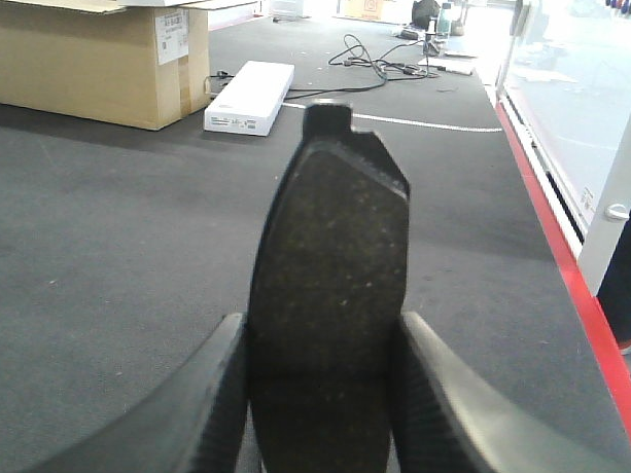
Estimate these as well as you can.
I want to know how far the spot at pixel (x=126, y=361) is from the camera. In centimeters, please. 49.3
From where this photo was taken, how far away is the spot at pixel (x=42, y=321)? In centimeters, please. 53.3
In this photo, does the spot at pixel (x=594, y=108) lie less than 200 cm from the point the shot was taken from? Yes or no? Yes
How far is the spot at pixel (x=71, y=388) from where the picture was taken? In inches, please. 18.1
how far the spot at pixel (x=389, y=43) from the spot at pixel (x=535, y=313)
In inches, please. 88.6
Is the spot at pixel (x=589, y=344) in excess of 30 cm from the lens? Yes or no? Yes
